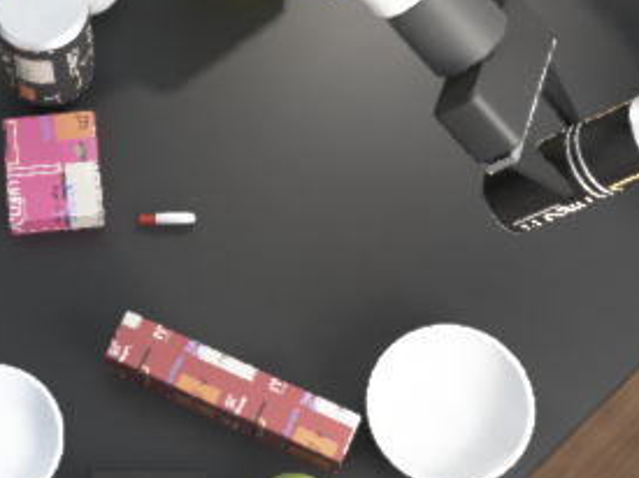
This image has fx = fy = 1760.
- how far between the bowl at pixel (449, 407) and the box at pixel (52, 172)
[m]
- Approximately 0.35 meters.
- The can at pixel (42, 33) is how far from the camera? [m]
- Around 1.30 meters.
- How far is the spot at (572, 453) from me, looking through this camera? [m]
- The depth is 2.01 meters.
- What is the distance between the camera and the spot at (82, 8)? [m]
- Looks like 1.31 meters.
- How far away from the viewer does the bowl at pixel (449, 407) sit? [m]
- 1.33 meters or so.
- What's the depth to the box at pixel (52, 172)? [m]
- It's roughly 1.35 meters from the lens.
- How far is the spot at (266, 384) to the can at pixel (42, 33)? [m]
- About 0.31 meters.
